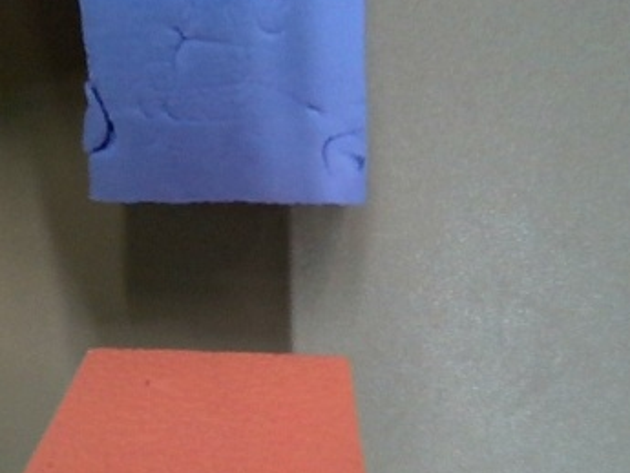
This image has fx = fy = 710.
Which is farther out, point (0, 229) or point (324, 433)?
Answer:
point (0, 229)
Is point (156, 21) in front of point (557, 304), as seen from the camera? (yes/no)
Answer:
yes
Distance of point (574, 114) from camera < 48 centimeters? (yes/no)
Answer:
yes
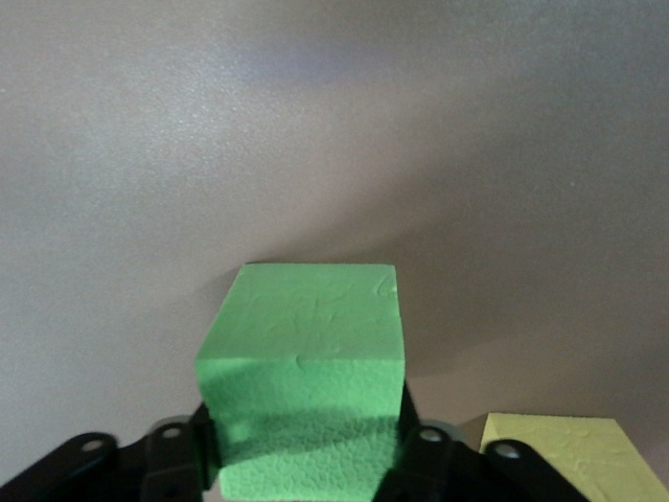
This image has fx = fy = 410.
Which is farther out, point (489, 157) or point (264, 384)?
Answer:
point (489, 157)
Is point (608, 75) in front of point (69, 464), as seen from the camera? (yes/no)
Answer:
no
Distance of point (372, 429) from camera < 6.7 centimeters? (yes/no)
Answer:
no
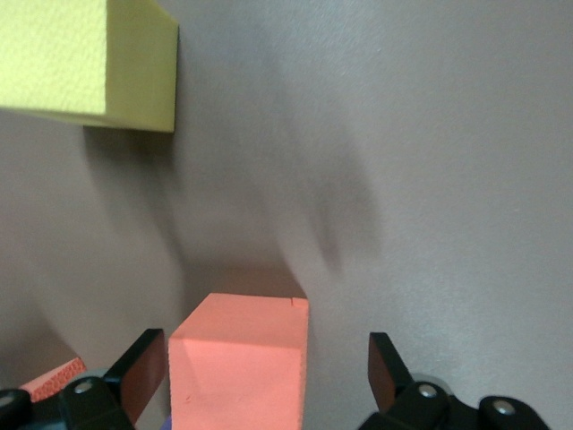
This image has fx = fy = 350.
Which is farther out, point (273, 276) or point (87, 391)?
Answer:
point (273, 276)
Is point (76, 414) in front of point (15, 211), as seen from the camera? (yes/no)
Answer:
yes
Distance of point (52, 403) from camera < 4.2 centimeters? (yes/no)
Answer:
no
